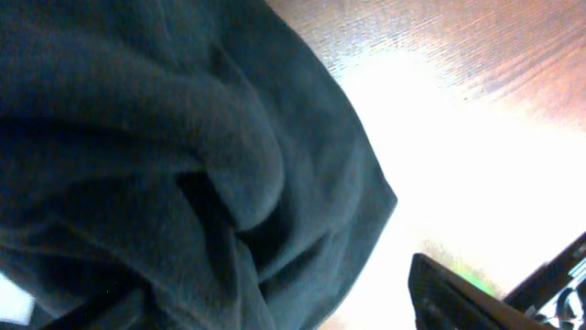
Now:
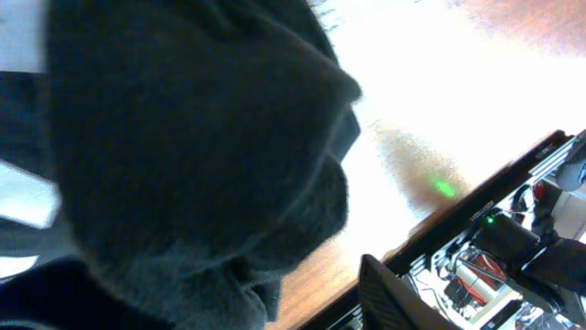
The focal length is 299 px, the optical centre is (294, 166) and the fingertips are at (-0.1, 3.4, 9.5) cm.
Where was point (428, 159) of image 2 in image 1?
[461, 264]
